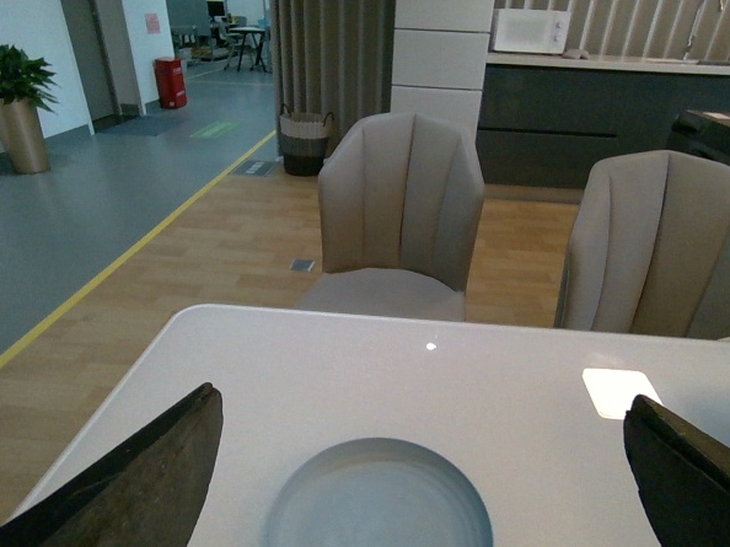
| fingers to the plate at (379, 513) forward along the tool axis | 23.6 cm |
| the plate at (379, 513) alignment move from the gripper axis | left by 0.6 cm; down by 35.3 cm |
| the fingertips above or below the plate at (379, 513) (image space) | above |
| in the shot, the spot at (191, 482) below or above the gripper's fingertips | below |
